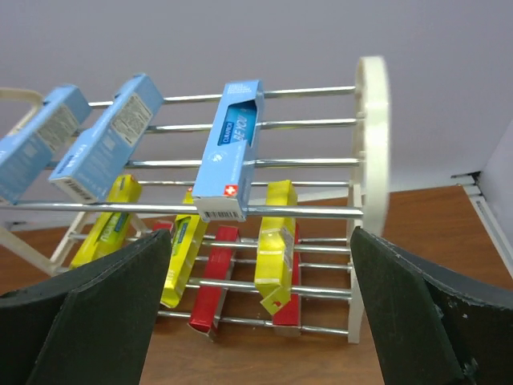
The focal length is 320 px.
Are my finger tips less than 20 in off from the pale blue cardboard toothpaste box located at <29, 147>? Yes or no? Yes
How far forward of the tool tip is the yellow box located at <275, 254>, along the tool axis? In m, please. About 0.103 m
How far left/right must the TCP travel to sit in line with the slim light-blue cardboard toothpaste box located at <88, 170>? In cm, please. 15.6 cm to the left
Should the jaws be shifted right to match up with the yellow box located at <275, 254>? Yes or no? Yes
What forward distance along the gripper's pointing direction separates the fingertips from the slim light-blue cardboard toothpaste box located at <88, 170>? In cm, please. About 11.7 cm
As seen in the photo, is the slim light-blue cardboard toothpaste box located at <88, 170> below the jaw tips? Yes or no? No
